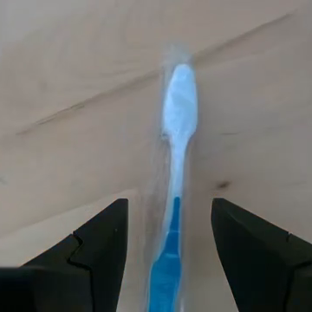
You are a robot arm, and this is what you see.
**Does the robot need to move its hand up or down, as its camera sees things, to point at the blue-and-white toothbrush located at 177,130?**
up

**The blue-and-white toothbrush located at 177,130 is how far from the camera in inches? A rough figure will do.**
approx. 5in

